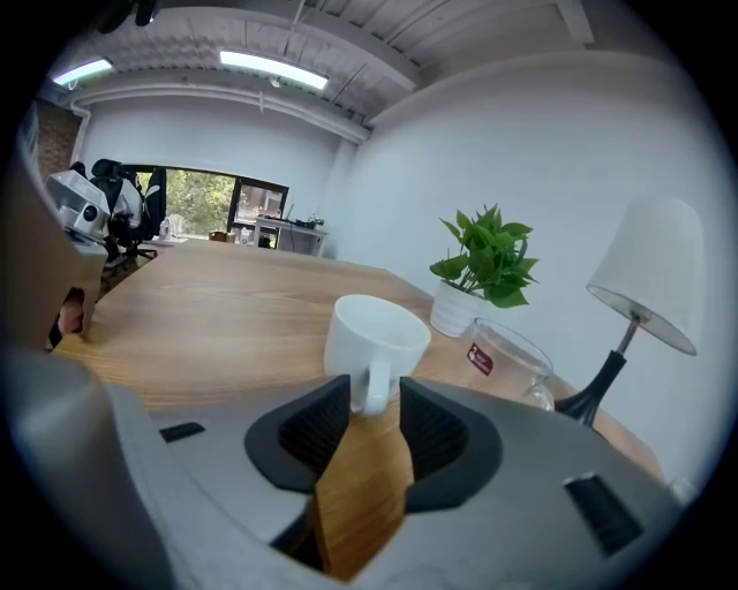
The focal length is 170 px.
Which is nearer to us in this shot, the mug handle at pixel (373, 387) or the point at (406, 316)? Answer: the mug handle at pixel (373, 387)
How far into the scene is the point at (358, 198), counting from the camera? (Unit: m) Answer: 2.17 m
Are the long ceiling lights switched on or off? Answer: Switched on
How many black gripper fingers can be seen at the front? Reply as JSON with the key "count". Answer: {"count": 2}
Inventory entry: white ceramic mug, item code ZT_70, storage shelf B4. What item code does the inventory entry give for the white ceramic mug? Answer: ZT_70
Please compute the straight-line distance between the point at (233, 188) and the point at (471, 246). (Unit: m) Answer: 3.50 m
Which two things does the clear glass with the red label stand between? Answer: The clear glass stands between the white mug and the table lamp.
